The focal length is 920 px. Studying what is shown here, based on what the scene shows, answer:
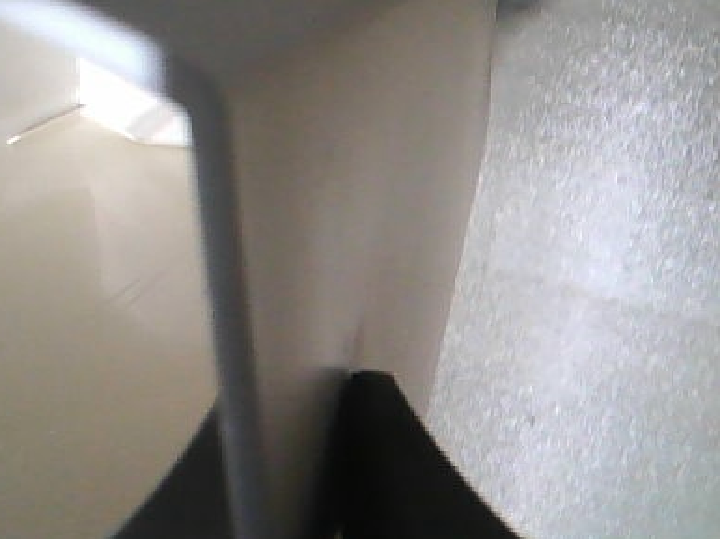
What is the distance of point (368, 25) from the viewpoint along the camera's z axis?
3.80 inches

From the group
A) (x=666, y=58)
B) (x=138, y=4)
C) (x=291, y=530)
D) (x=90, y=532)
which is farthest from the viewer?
(x=666, y=58)

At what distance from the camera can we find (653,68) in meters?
0.66

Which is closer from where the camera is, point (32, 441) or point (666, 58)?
point (32, 441)

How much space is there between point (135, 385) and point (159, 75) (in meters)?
0.27

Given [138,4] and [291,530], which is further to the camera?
[291,530]

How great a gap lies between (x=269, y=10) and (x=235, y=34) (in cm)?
1.1

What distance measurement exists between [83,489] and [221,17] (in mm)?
218

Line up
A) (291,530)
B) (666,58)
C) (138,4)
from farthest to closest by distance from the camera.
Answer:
(666,58), (291,530), (138,4)

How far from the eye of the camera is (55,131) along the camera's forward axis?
559mm

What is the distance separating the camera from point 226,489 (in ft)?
0.29

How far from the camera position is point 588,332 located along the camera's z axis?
0.69 metres

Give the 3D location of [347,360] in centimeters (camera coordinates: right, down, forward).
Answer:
(-0.2, 1.3, 13.0)

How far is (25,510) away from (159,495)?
193 mm

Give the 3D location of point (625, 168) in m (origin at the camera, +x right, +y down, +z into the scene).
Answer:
(0.190, -0.073, 0.672)

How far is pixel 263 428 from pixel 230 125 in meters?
0.04

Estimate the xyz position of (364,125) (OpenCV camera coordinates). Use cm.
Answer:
(0.1, -1.7, 10.7)

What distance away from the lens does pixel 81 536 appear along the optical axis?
0.25 meters

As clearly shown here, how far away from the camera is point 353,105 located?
0.323 ft

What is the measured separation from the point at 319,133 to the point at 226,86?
0.02 metres

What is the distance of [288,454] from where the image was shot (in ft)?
0.32

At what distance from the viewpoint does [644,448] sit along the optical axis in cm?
70.0

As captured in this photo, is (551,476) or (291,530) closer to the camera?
(291,530)
